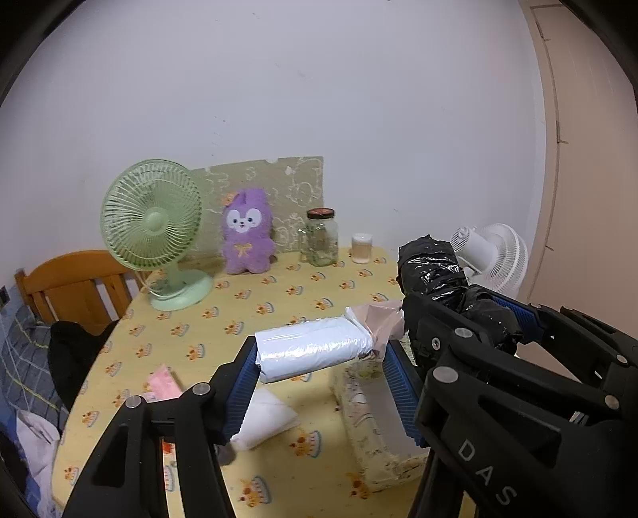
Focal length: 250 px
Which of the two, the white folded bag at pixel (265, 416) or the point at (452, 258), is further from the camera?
the white folded bag at pixel (265, 416)
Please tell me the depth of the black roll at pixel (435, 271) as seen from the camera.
about 12.8 centimeters
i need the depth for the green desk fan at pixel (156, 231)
about 35.8 centimeters
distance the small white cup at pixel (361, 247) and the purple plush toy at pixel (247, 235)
about 29.2 centimeters
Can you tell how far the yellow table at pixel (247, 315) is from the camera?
about 46.1 centimeters
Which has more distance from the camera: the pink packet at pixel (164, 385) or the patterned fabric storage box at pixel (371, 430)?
the pink packet
